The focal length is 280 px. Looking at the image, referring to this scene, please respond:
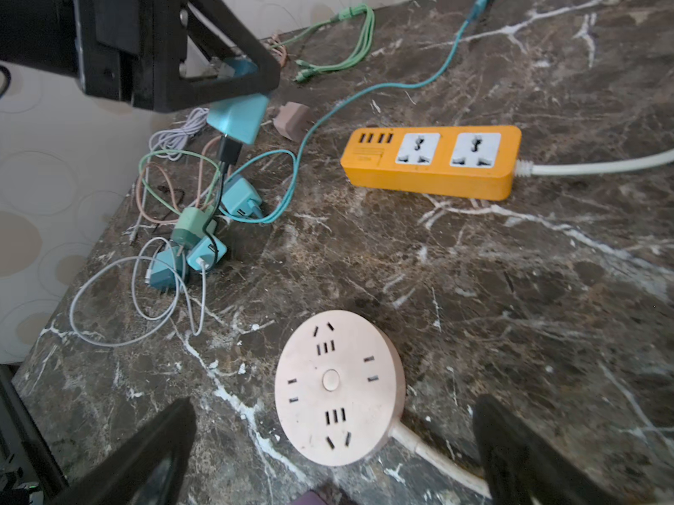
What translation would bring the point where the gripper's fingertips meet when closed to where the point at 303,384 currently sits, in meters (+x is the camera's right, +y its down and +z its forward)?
(-0.024, 0.047, 0.126)

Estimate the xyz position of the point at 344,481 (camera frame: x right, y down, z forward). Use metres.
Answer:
(0.006, 0.159, 0.210)

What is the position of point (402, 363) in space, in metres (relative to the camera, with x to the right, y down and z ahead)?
(0.052, 0.082, 0.225)

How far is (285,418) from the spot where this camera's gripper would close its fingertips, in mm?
144

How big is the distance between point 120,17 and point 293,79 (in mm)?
387

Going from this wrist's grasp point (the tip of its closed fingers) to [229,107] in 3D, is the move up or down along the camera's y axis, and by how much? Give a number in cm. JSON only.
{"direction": "up", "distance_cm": 13.7}

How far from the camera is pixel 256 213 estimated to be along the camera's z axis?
0.353m

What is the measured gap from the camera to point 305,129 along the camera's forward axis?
38.1cm

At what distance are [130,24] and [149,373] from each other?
0.342m

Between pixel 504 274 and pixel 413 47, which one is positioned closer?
pixel 504 274

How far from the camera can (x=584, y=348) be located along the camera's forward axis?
0.184 metres

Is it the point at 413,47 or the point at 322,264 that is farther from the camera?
the point at 413,47

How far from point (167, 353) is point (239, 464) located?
15.8cm

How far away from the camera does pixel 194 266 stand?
343mm

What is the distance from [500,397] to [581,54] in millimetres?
301

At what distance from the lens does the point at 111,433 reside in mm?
324

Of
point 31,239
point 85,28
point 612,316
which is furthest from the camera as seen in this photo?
point 31,239

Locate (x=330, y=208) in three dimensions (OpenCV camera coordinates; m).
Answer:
(-0.007, -0.046, 0.318)

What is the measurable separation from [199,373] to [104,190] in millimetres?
488

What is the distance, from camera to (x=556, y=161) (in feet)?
0.777

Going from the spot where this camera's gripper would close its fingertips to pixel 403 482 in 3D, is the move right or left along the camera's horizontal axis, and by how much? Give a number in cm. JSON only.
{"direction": "right", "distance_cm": 4.7}

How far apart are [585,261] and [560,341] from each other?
5.8cm

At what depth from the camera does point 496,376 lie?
19.7cm

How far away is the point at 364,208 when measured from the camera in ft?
0.980

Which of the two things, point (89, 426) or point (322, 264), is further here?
point (89, 426)

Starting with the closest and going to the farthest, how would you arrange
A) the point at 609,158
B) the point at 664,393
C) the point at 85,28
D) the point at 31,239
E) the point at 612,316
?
the point at 85,28 → the point at 664,393 → the point at 612,316 → the point at 609,158 → the point at 31,239

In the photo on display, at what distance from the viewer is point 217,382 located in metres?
0.290
